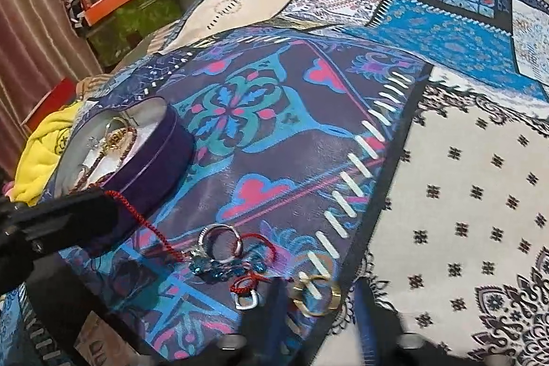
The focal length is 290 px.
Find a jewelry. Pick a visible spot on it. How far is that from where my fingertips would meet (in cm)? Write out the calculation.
Where the fingertips would meet: at (317, 296), depth ~ 12.9 cm
Jewelry: at (297, 291), depth ~ 12.5 cm
Forward = object depth - fingertip depth = 12.5 - 12.9 = -0.4 cm
Right of the fingertips ~ -0.9 cm
Down from the fingertips ~ -0.3 cm
Straight-line distance = sqrt(forward**2 + right**2 + down**2) = sqrt((-0.4)**2 + (-0.9)**2 + (-0.3)**2) = 1.0 cm
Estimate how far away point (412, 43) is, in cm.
30.4
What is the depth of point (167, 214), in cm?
14.7
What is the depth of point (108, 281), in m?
0.128
